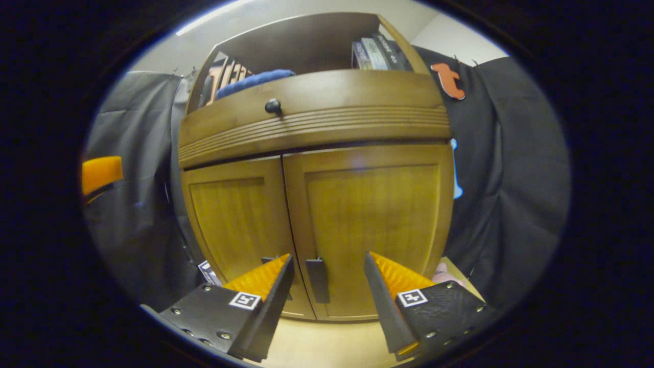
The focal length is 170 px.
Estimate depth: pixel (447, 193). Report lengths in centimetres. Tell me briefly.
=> Maybe 20.1 centimetres.
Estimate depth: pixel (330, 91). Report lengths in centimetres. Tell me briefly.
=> Maybe 19.8 centimetres.
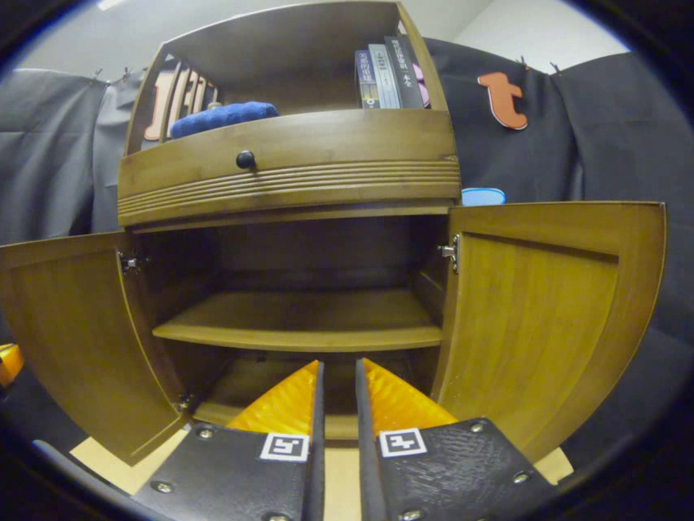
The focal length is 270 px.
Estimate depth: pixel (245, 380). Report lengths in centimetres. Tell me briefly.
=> Maybe 55.4 centimetres.
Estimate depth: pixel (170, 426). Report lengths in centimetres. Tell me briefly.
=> Maybe 31.4 centimetres.
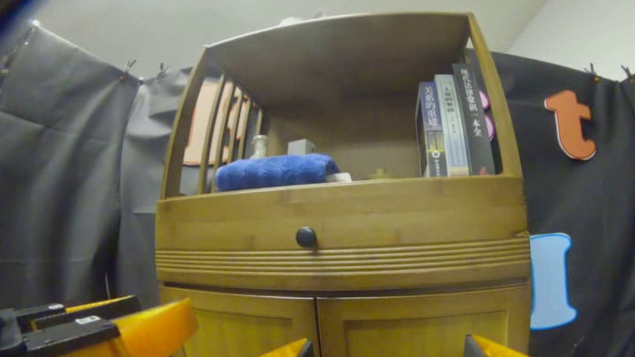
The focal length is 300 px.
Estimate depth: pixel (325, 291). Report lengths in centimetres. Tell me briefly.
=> Maybe 31.3 centimetres.
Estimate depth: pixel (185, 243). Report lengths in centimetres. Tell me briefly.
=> Maybe 37.8 centimetres.
